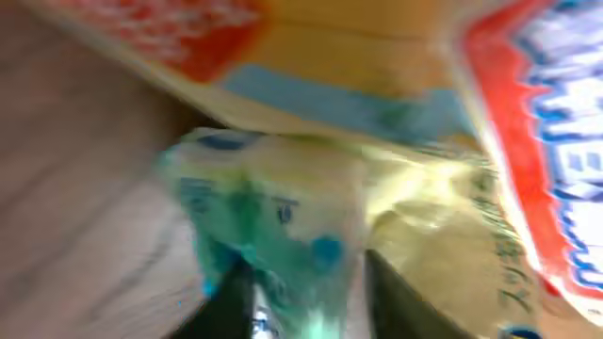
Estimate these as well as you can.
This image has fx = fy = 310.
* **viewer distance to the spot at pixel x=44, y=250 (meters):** 0.11
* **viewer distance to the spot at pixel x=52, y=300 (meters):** 0.11
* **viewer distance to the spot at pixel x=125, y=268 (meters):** 0.12
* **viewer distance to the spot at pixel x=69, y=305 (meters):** 0.12
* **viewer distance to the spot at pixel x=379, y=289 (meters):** 0.07
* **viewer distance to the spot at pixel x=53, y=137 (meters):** 0.09
